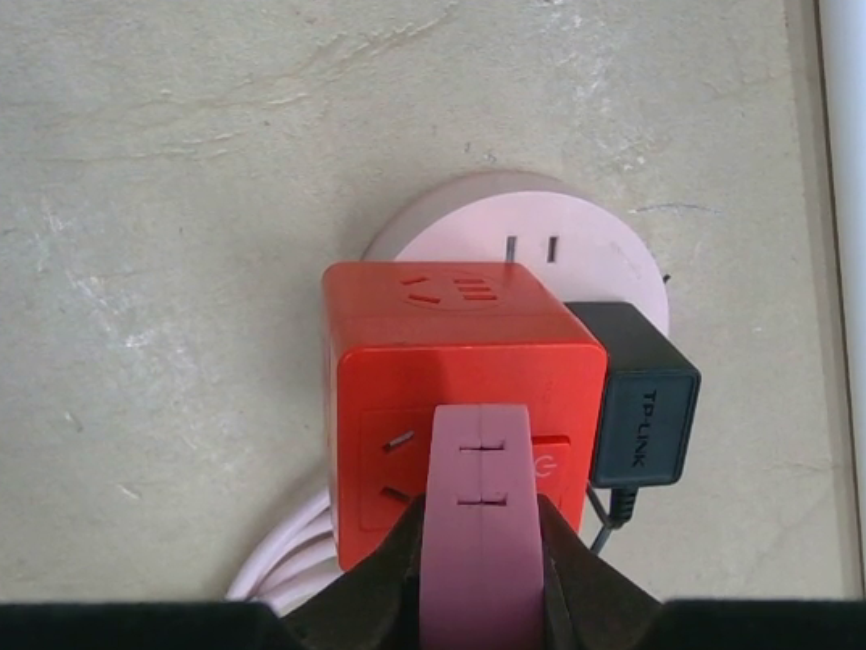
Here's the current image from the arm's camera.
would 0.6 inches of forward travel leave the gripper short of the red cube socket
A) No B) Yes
B
